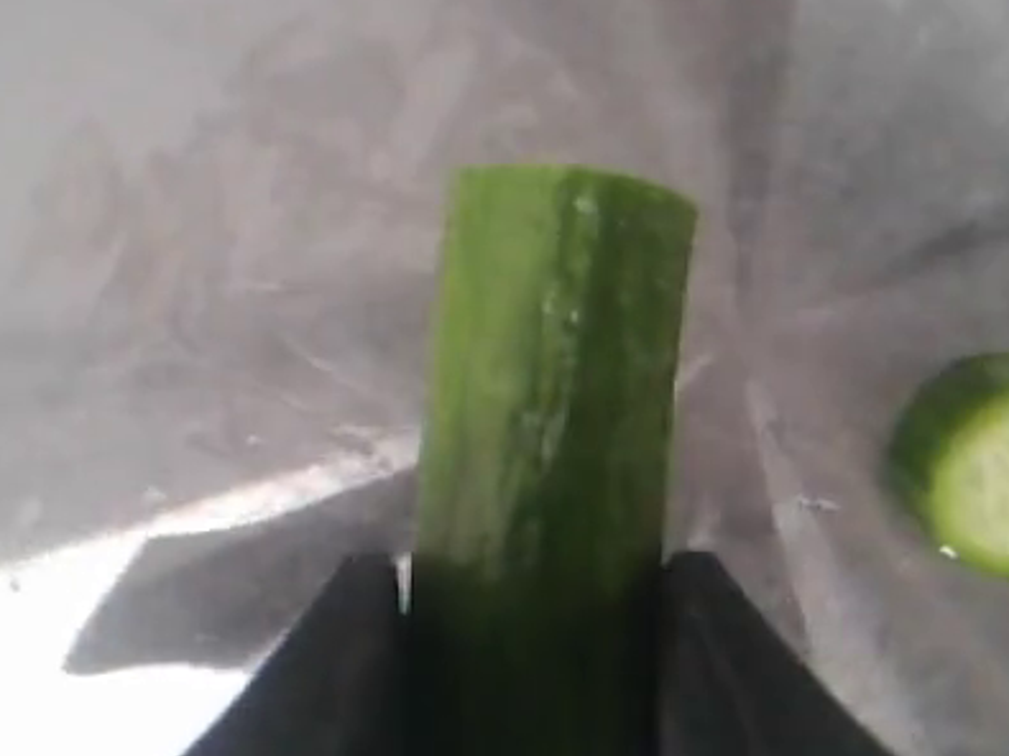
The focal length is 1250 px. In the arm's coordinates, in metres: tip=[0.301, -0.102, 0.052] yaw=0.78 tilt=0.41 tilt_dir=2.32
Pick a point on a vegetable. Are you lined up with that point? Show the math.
Vegetable: at (547, 473)
Spot straight below the gripper: (529, 646)
Offset right in the image: about 0.001 m
Offset up in the image: about 0.018 m
Image right, in the arm's axes = (cos(yaw), sin(yaw)) = (cos(0.78), sin(0.78)) = (0.711, 0.703)
Image up, in the arm's axes = (-sin(yaw), cos(yaw)) = (-0.703, 0.711)
Move = offset right * image right + offset up * image up = 0.001 * (0.711, 0.703) + 0.018 * (-0.703, 0.711) = (-0.012, 0.014) m
New position = tip + move = (0.301, -0.102) + (-0.012, 0.014) = (0.289, -0.088) m
Length of the move = sqrt((-0.012)^2 + 0.014^2) = 0.018 m
Lined up (within 0.02 m)? 0.018 < 0.02, so yes
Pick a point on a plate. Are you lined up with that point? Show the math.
Plate: at (85, 139)
Spot straight below the gripper: (529, 646)
Offset right in the image: about -0.054 m
Offset up in the image: about 0.055 m
Image right, in the arm's axes = (cos(yaw), sin(yaw)) = (cos(0.78), sin(0.78)) = (0.711, 0.703)
Image up, in the arm's axes = (-sin(yaw), cos(yaw)) = (-0.703, 0.711)
Move = offset right * image right + offset up * image up = -0.054 * (0.711, 0.703) + 0.055 * (-0.703, 0.711) = (-0.077, 0.001) m
New position = tip + move = (0.301, -0.102) + (-0.077, 0.001) = (0.224, -0.101) m
Length of the move = sqrt((-0.077)^2 + 0.001^2) = 0.077 m
Lined up (within 0.02 m)? 0.077 >= 0.02, so no
